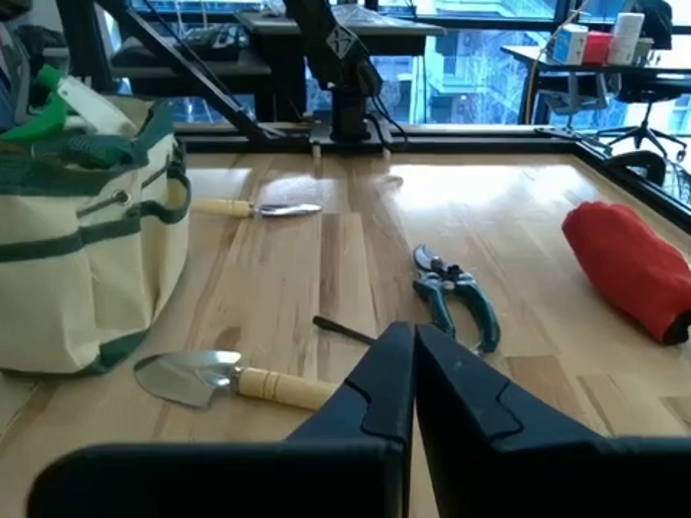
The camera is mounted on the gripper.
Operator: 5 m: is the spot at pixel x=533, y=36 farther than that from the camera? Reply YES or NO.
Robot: NO
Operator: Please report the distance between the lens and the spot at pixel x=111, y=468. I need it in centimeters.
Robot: 3.5 cm or so.
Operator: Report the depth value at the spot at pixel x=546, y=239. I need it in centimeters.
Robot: 48.0 cm.
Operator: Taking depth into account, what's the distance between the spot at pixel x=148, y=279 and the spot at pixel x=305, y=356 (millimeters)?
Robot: It comes to 124 mm.
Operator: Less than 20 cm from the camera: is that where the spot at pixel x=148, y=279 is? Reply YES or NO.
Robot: NO
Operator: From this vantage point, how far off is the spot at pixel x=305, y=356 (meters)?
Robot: Close to 0.330 m.
